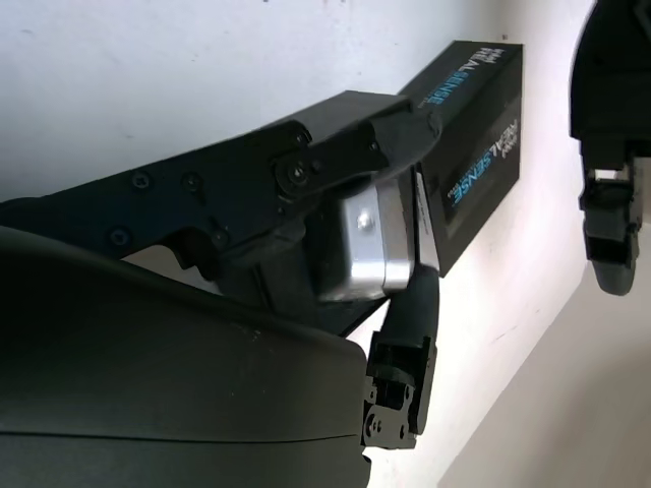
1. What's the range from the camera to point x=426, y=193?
approximately 18.3 cm
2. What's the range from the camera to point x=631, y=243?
approximately 23.2 cm
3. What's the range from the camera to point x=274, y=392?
approximately 7.2 cm
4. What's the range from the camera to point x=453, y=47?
approximately 22.2 cm
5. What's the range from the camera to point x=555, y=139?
approximately 41.3 cm
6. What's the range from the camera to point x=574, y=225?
approximately 62.6 cm
